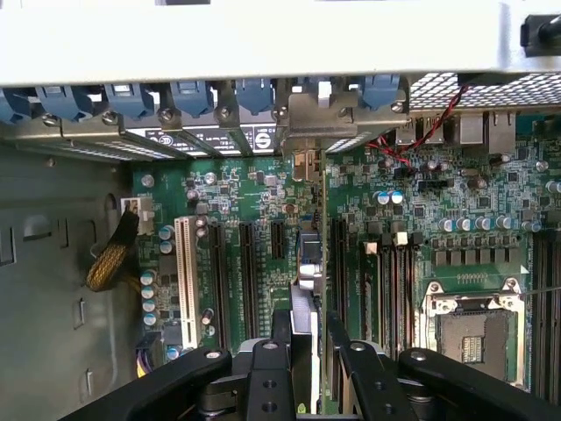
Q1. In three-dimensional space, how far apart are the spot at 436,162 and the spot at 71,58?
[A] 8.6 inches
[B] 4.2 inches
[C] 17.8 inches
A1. A

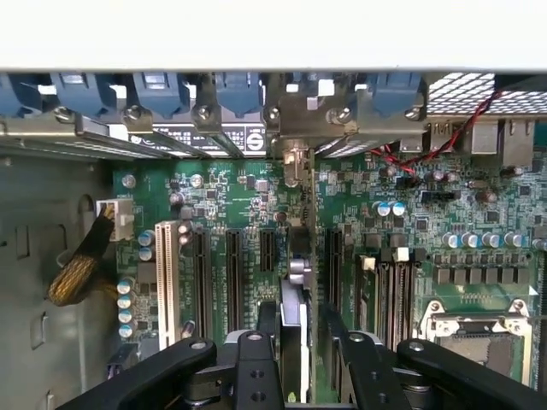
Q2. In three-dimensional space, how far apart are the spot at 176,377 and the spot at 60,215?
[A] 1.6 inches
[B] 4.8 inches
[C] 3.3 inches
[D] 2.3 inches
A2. B

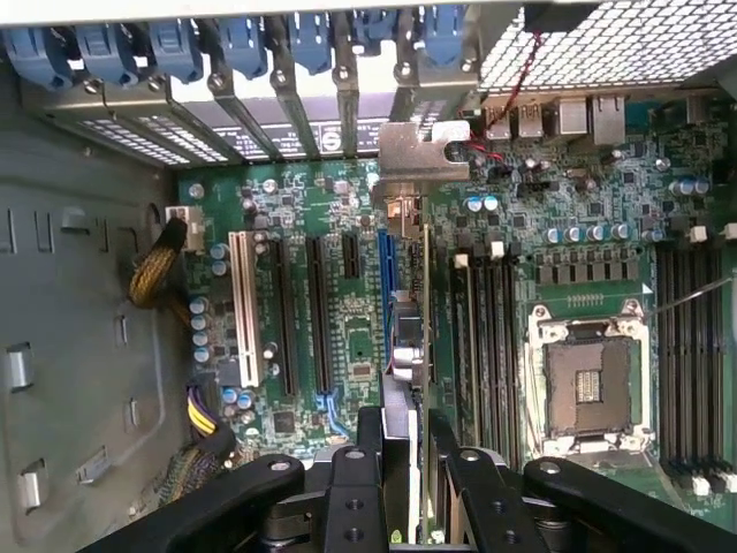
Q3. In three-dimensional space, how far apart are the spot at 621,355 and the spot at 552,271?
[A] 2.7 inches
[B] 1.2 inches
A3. A

